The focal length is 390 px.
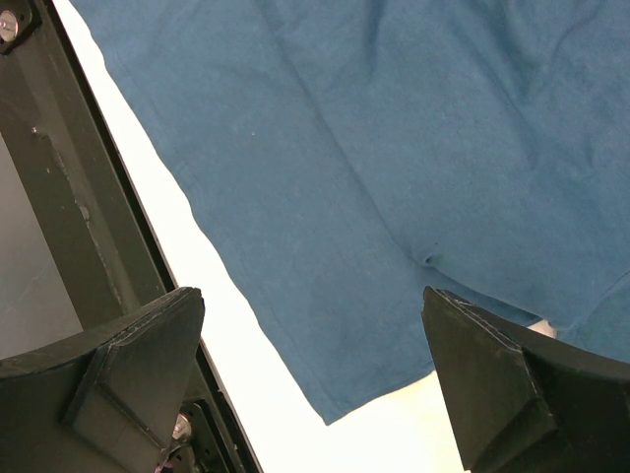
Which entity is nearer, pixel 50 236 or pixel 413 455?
pixel 413 455

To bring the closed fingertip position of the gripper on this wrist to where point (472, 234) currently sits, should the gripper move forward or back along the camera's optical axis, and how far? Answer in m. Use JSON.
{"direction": "forward", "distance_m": 0.079}

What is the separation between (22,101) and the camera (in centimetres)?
41.8

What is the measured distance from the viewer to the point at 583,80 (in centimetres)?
22.5

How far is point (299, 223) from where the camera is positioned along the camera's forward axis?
12.23 inches

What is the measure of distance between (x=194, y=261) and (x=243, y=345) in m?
0.089

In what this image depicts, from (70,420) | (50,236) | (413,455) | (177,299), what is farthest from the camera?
(50,236)

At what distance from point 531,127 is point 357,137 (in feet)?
0.359

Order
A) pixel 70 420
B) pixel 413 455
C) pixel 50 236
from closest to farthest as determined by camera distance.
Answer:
1. pixel 70 420
2. pixel 413 455
3. pixel 50 236

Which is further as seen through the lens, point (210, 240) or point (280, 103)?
point (210, 240)

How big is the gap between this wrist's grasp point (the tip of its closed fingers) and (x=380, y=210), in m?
0.135

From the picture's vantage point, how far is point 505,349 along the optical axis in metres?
0.087

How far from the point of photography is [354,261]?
297 mm

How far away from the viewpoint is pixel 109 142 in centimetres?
38.1

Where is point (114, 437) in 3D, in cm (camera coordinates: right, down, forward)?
(-4.5, 4.5, 8.6)

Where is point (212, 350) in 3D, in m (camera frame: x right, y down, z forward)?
(-0.096, 0.109, 0.366)

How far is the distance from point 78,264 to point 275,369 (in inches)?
9.86

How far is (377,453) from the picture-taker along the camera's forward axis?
314mm

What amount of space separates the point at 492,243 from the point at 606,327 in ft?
0.312

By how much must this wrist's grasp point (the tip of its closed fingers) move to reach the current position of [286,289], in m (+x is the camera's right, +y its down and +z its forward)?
(-0.019, 0.026, 0.174)

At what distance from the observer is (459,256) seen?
22.8 cm

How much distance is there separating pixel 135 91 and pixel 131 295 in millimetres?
200

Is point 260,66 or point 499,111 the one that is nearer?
point 499,111

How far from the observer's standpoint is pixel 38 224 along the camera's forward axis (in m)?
0.434

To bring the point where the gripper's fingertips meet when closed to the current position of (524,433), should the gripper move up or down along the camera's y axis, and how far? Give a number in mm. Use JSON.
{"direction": "down", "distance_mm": 23}

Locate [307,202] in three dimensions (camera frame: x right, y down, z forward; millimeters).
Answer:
(-4, -26, 306)

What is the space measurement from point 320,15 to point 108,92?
23.1 cm
